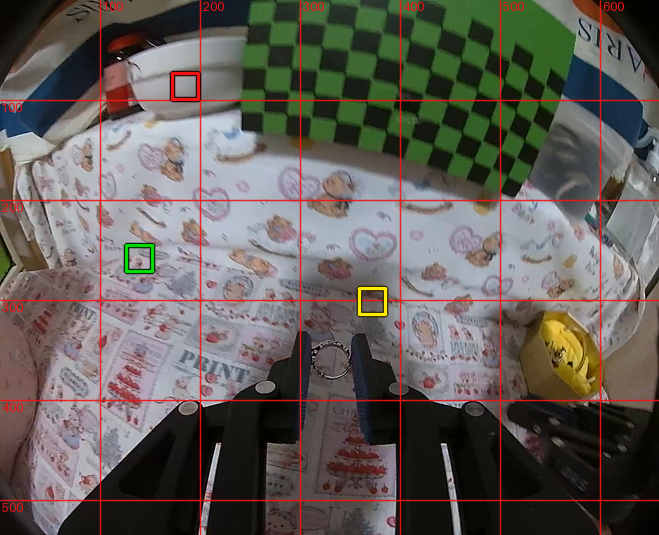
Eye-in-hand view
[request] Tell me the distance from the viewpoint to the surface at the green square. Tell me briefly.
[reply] I'd estimate 0.22 m.
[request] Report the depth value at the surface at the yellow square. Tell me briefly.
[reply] About 0.23 m.
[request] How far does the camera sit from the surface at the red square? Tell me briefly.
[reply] Depth: 0.11 m.
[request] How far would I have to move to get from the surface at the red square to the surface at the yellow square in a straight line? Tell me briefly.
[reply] About 0.23 m, straight-line.
